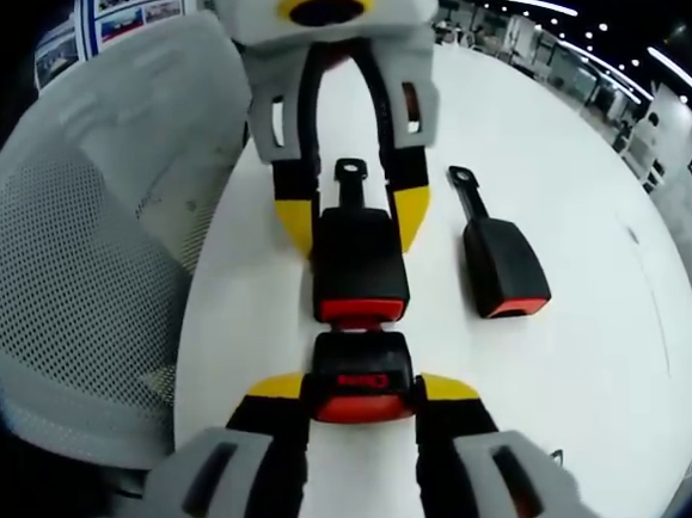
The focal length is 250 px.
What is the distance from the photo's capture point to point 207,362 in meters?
0.128

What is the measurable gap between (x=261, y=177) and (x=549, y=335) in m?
0.277

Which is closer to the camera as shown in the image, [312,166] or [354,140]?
[312,166]

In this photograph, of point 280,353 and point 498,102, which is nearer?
point 280,353

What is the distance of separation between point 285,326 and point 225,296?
0.046m

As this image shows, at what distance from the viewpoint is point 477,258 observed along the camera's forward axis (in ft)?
0.512

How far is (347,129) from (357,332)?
0.754ft

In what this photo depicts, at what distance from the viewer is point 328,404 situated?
101 mm

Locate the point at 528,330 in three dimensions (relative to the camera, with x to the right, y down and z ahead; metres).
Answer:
(0.134, 0.051, 0.145)

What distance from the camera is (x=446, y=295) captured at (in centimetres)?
15.9

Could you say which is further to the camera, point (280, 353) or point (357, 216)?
point (357, 216)

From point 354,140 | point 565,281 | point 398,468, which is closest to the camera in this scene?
point 398,468

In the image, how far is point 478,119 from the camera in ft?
1.044

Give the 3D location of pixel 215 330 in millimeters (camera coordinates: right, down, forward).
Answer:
(-82, 44, 139)

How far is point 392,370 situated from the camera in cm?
10.9

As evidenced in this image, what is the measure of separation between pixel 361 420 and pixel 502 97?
68.6cm

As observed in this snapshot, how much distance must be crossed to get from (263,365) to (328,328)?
44 mm

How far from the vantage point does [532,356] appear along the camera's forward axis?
0.441 ft

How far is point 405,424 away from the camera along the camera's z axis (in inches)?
4.54

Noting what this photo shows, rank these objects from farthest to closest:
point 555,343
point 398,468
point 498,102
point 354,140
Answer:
point 498,102 → point 354,140 → point 555,343 → point 398,468

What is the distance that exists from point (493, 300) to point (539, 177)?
0.798 feet

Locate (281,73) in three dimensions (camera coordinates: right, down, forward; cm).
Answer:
(-3.2, -9.2, 9.7)

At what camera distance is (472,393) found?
0.082 m
